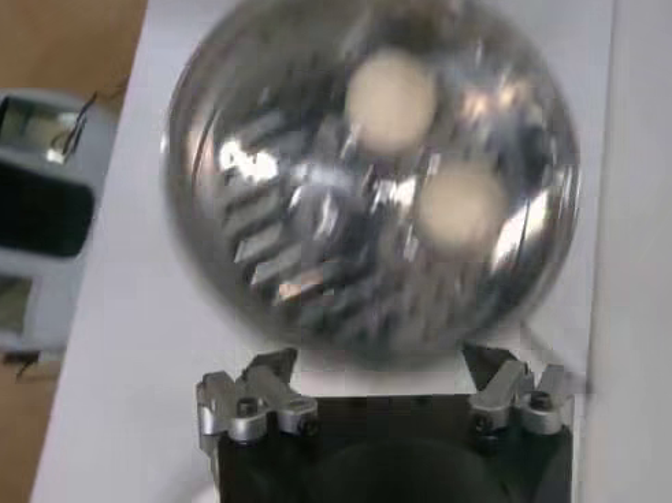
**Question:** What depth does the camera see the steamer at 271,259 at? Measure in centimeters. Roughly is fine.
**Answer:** About 37 centimetres

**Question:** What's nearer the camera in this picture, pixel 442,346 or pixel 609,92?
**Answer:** Pixel 442,346

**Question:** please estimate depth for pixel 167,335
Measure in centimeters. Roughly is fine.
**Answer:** About 50 centimetres

